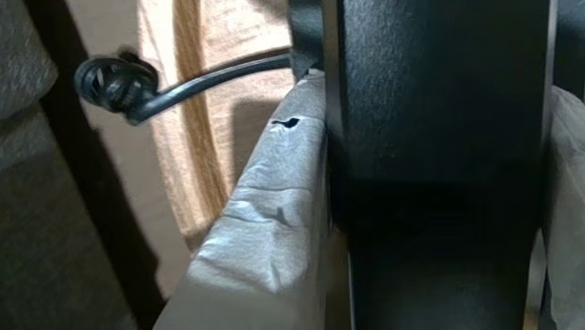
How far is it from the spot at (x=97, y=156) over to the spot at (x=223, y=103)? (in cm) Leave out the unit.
72.3
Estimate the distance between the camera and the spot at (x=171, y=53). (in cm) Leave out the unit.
18.7
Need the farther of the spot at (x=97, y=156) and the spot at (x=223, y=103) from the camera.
spot at (x=97, y=156)
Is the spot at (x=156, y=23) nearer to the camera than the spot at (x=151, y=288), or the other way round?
spot at (x=156, y=23)
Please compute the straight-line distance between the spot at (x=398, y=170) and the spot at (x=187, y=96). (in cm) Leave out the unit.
9.8
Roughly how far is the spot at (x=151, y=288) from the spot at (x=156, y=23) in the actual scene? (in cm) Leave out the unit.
80.1
